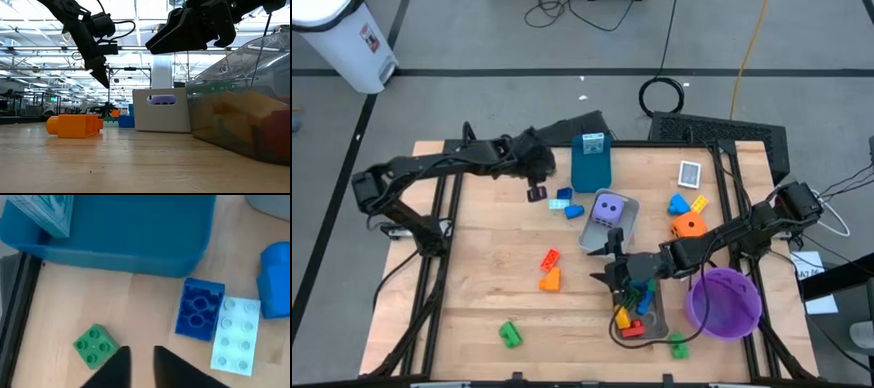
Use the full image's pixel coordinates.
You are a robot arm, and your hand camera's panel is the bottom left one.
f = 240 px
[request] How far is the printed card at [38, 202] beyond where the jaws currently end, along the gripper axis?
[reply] 138 millimetres
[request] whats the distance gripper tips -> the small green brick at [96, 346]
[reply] 116 millimetres
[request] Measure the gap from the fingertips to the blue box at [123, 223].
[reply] 186 millimetres
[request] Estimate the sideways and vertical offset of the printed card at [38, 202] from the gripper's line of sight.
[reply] left 83 millimetres / up 77 millimetres
